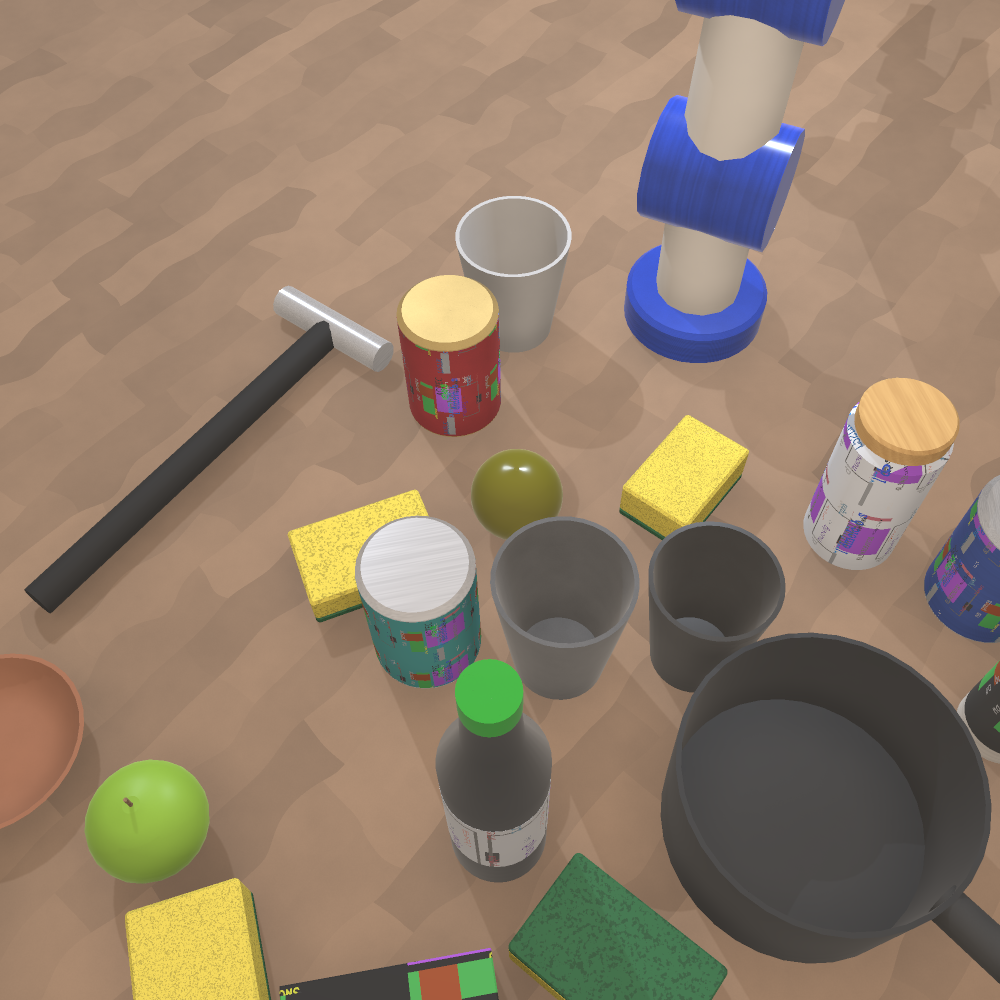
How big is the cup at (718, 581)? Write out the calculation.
True span: about 9.3 cm
Edges: (650, 638), (765, 544)
Span in pixels = sqrt((765 - 650)^2 + (638 - 544)^2) = 149 px
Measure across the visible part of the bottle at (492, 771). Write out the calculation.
True span: about 5.7 cm
Edges: (436, 771), (550, 771)
Span in pixels = 550 - 436 = 114 px
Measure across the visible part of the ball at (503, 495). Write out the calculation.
True span: about 6.4 cm
Edges: (473, 509), (556, 471)
Span in pixels = sqrt((556 - 473)^2 + (509 - 471)^2) = 91 px
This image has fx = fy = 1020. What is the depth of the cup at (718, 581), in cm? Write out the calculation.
Distance = focal length * true span / span in pixels = 1020 * 9.3 / 149 = 63.7 cm
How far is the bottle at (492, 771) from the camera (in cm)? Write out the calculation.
Distance = focal length * true span / span in pixels = 1020 * 5.7 / 114 = 51.0 cm
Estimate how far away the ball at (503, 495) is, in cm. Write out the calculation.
Distance = focal length * true span / span in pixels = 1020 * 6.4 / 91 = 71.7 cm
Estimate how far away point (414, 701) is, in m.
0.690
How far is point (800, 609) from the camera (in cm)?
72.2
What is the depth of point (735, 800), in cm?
64.6
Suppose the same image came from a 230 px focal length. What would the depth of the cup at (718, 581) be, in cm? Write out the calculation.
Distance = focal length * true span / span in pixels = 230 * 9.3 / 149 = 14.4 cm
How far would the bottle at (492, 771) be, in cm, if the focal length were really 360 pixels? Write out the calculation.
Distance = focal length * true span / span in pixels = 360 * 5.7 / 114 = 18.0 cm
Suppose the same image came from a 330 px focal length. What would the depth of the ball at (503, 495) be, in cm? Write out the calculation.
Distance = focal length * true span / span in pixels = 330 * 6.4 / 91 = 23.2 cm
